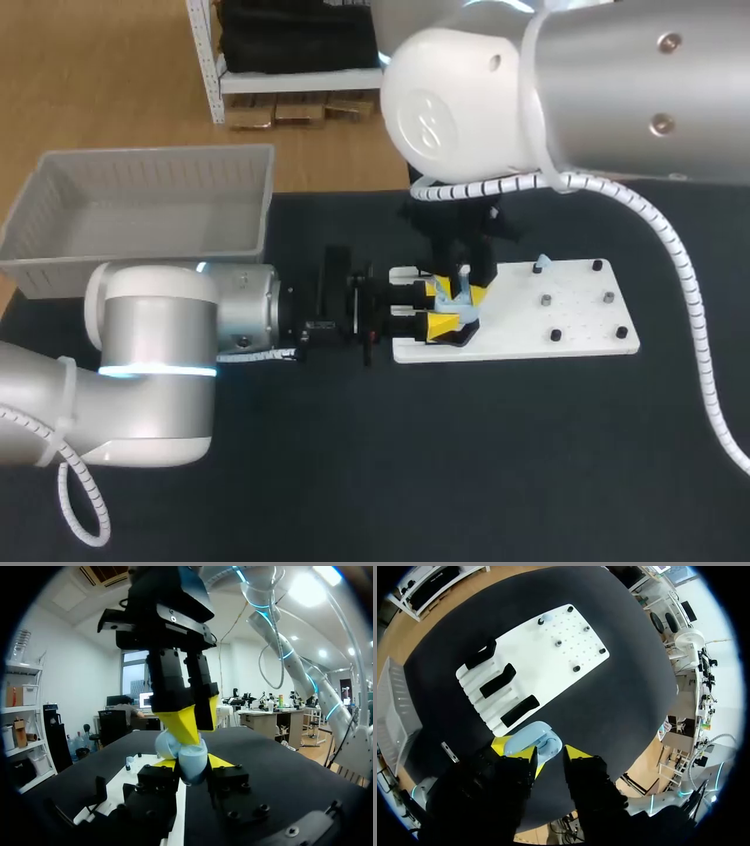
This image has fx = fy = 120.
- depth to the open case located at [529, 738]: 10 cm
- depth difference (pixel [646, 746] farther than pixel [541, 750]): 21 cm
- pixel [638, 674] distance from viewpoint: 29 cm
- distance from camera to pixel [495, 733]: 20 cm
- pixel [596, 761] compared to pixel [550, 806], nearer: pixel [596, 761]
